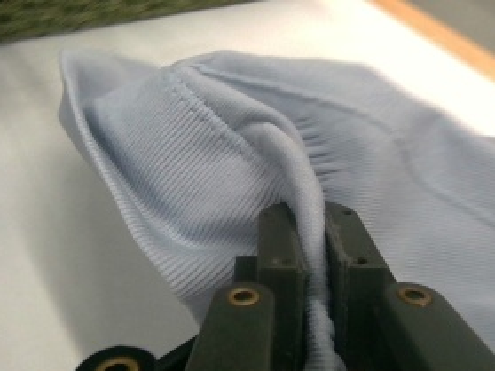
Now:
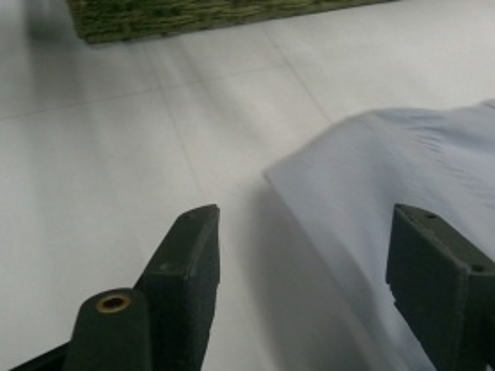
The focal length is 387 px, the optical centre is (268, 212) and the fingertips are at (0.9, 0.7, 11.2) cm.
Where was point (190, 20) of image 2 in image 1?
[22, 27]
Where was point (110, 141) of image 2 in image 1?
out of view
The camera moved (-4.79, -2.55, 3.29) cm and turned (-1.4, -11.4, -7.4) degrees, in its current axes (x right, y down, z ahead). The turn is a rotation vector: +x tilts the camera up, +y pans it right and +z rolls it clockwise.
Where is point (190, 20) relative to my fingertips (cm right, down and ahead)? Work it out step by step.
Same point in image 1: (22, 27)
Lens distortion: small
With the camera's turn undone = (22, 27) rotated by (1.4, 11.4, 7.4) degrees = (140, 10)
Parallax in x = 140 - 190 = -50 px
Pixels from centre = 140 - 268 = -128 px
Depth = (focal length * move right - pixels from centre * move ahead) / parallax = (387 * (-4.79) - (-128) * 3.29) / (-50) = (-1853.73 - (-421.12)) / (-50) = -1432.61 / (-50) = 28.7 cm
Right of the camera = (x - centre x) * depth / focal length = (190 - 268) * 28.7 / 387 = -5.8 cm
Down from the camera = (y - centre y) * depth / focal length = (20 - 212) * 28.7 / 387 = -14.2 cm
From the fingertips = (right, down, depth) - fingertips = (-5.8, -14.2, 28.7) - (0.9, 0.7, 11.2) = (-6.7, -14.9, 17.5) cm
Is that point where the fingertips would close? no
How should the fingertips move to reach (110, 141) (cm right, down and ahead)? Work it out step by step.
Same point in image 1: out of view, so can't triangulate
Depth ~ 22.4 cm
Right of the camera = (x - centre x) * depth / focal length = (110 - 268) * 22.4 / 387 = -9.1 cm
Down from the camera = (y - centre y) * depth / focal length = (141 - 212) * 22.4 / 387 = -4.1 cm
From the fingertips = (right, down, depth) - fingertips = (-9.1, -4.1, 22.4) - (0.9, 0.7, 11.2) = (-10.0, -4.8, 11.2) cm
Is that point where the fingertips would close? no
